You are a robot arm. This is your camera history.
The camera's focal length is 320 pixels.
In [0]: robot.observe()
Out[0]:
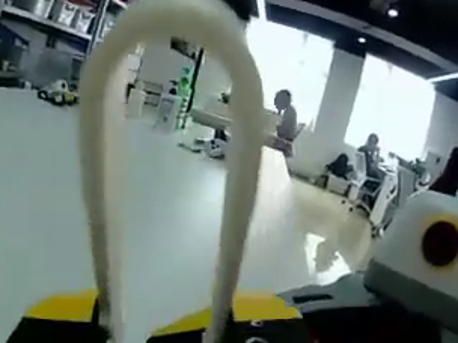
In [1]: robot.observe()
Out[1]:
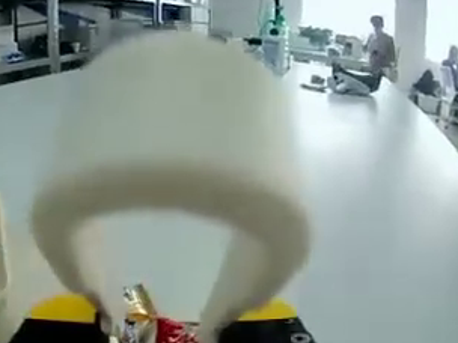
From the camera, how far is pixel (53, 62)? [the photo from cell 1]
about 75.6 inches
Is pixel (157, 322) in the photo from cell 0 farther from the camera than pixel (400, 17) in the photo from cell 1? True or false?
false
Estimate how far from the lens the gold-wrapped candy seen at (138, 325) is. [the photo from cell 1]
about 5.5 inches
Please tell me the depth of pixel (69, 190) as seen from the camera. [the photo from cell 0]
about 15.7 inches
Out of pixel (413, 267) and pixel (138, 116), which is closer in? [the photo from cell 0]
pixel (413, 267)
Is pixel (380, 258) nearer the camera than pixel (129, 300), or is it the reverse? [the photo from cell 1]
pixel (129, 300)
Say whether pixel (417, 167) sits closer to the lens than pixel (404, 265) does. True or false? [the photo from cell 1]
false
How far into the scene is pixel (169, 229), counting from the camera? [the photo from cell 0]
about 15.6 inches
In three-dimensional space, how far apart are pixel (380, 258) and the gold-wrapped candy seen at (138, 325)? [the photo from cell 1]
about 7.1 inches
